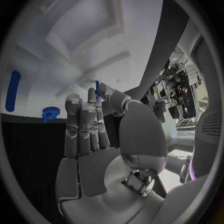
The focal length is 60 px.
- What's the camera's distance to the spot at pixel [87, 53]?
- 7.1 cm
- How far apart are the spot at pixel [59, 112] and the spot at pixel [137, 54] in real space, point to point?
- 25.3 cm
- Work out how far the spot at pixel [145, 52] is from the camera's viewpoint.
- 9.3 cm
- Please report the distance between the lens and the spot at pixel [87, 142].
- 7.9 cm
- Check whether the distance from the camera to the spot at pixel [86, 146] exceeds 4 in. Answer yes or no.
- No
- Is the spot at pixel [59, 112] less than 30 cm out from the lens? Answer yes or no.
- Yes
